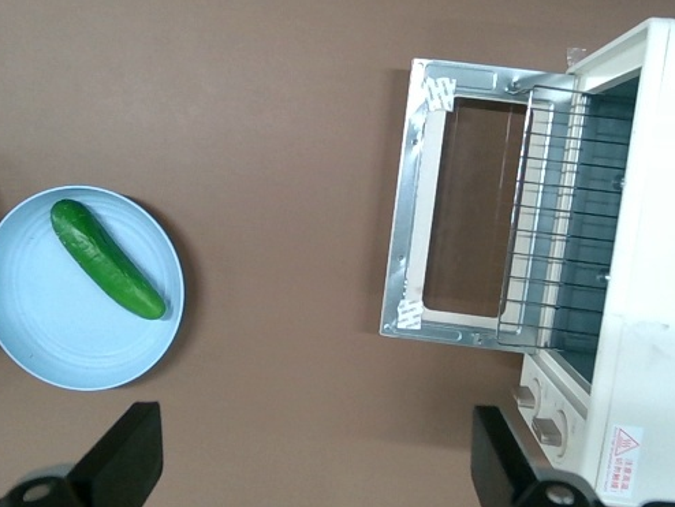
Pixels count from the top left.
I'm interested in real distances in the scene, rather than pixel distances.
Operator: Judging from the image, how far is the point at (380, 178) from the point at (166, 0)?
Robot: about 304 millimeters
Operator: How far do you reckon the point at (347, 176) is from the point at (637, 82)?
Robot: about 294 millimeters
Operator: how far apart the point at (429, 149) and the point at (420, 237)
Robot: about 93 millimeters
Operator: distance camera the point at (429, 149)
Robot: about 546 millimeters
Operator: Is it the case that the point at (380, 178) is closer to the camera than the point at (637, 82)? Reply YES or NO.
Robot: NO
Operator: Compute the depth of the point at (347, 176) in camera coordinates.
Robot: about 578 millimeters
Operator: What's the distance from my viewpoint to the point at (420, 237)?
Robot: about 553 millimeters
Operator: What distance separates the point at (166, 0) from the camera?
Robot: about 564 millimeters
